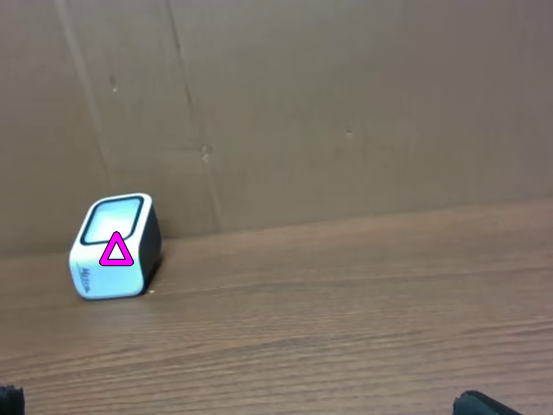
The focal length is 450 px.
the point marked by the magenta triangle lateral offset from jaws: Left by 5.6 inches.
